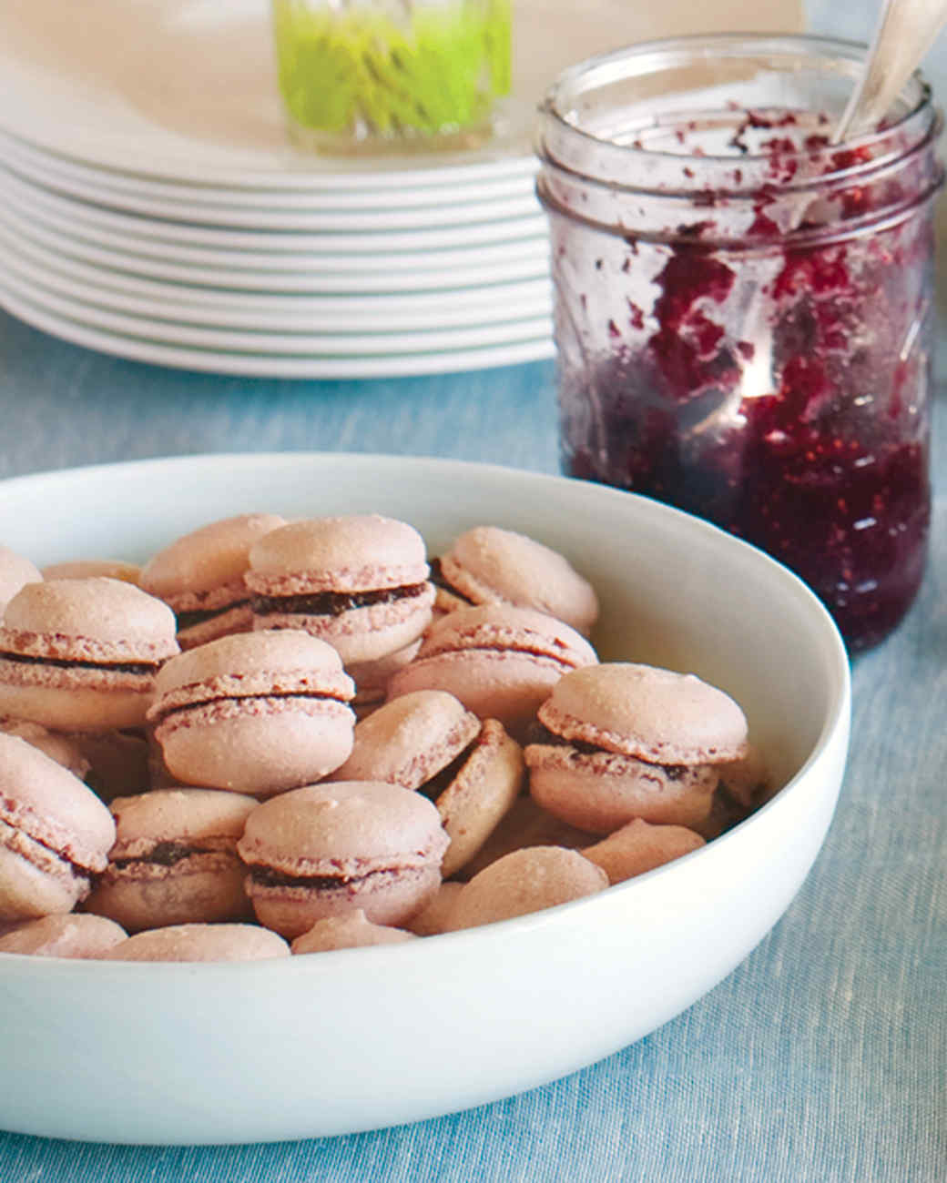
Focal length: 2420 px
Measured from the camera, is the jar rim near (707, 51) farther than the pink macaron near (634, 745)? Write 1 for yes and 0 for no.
1

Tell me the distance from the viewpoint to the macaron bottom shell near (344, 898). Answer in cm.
40.4 cm

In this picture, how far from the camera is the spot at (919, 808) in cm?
48.8 cm

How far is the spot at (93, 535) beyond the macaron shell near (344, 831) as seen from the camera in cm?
12.0 cm

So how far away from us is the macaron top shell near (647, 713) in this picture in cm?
42.9 cm

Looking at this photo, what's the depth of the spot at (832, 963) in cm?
44.6 cm

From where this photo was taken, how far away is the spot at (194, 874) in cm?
41.6 cm

